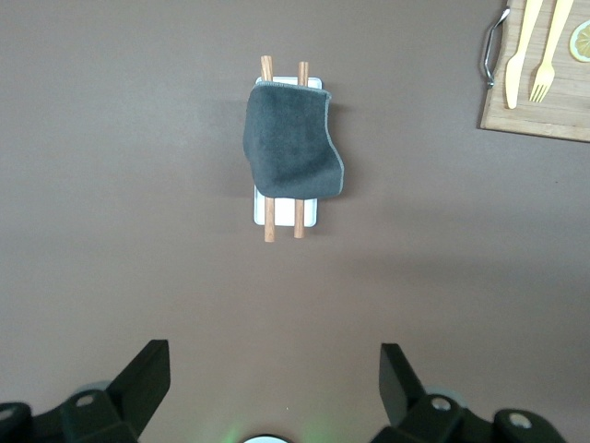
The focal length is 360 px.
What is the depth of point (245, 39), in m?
0.569
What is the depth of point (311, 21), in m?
0.561
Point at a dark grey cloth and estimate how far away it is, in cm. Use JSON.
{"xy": [296, 161], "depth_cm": 48.5}
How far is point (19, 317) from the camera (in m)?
0.671
